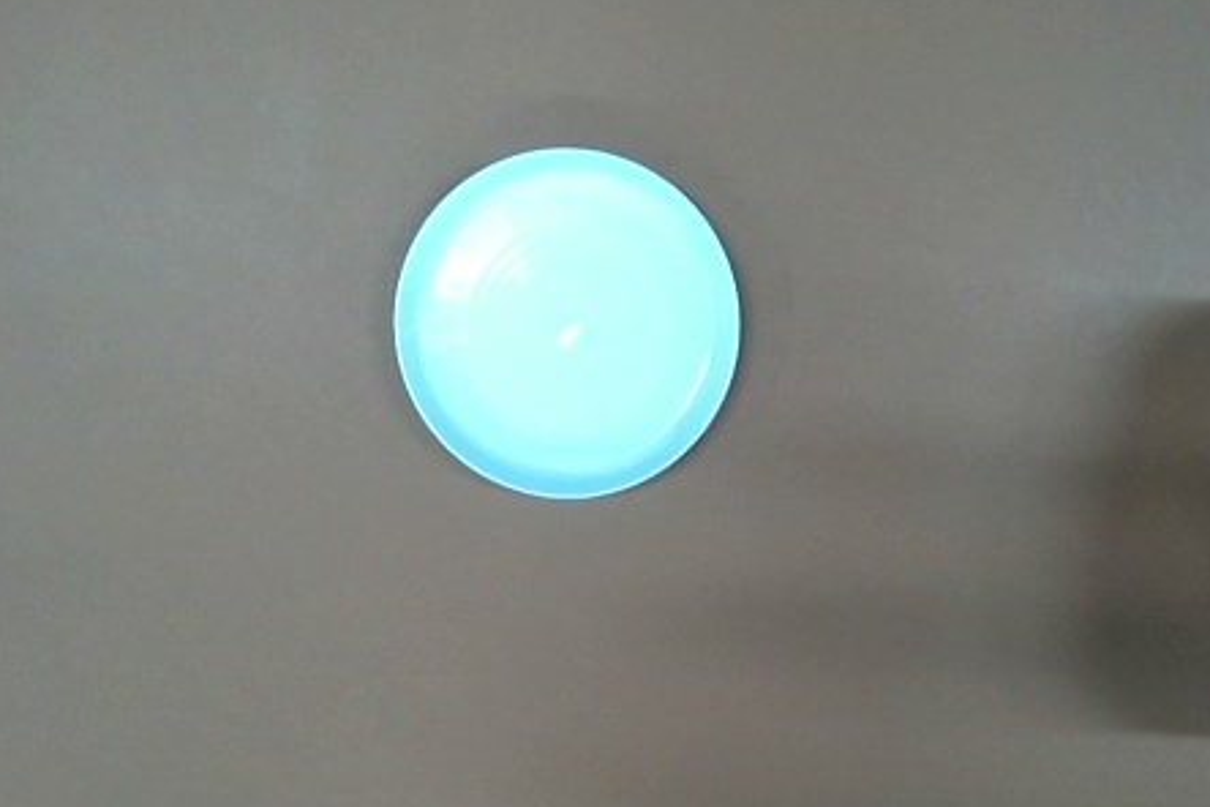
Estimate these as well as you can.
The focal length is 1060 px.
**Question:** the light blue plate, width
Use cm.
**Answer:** 18.5 cm.

